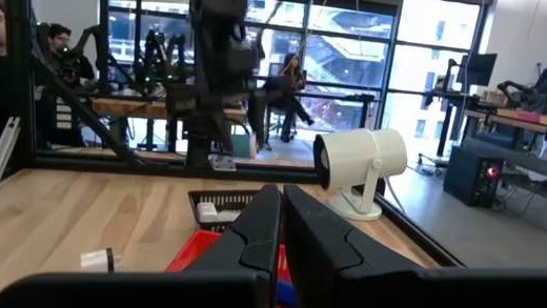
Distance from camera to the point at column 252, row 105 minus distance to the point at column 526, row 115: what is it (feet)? about -8.3 ft
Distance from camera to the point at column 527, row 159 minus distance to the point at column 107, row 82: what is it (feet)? about 3.6 ft
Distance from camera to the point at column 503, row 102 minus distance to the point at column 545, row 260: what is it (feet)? about 3.5 ft
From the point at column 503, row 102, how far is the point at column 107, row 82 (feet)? about 11.5 ft
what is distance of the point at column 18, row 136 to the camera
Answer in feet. about 2.2 ft
